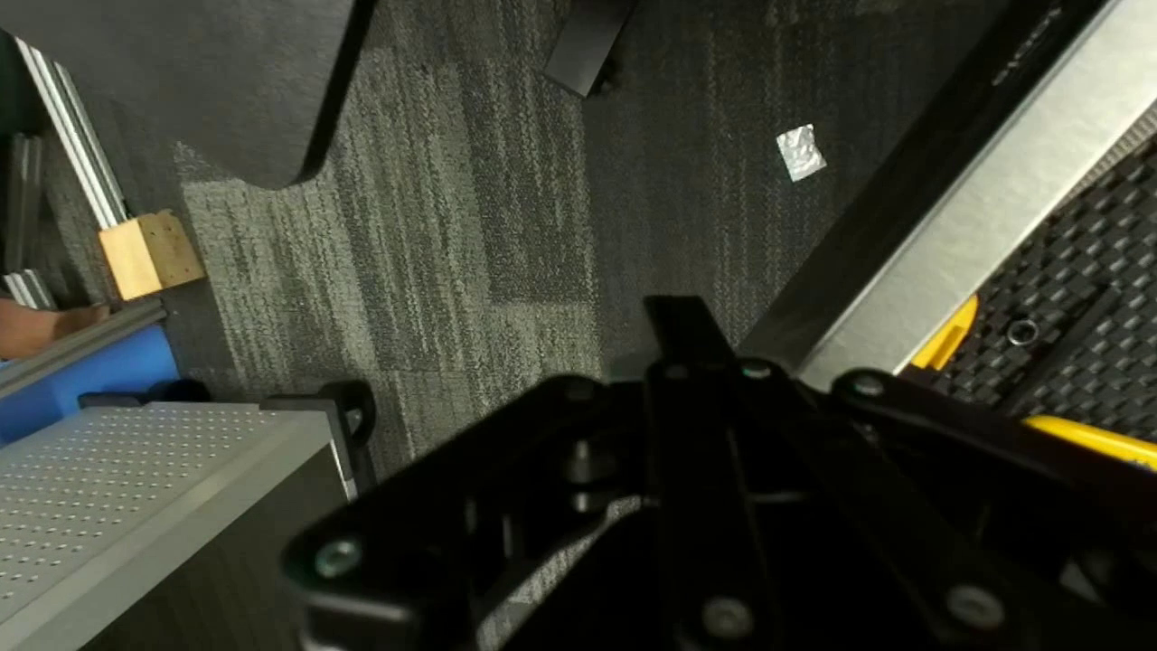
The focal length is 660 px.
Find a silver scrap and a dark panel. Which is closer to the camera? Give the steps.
Silver scrap: at (801, 153), depth: about 85.4 cm
Dark panel: at (209, 82), depth: about 24.9 cm
Compare the depths: 24.9 < 85.4
Closer: dark panel
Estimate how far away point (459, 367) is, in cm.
111.3
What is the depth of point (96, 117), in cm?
112.7
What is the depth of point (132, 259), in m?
1.117
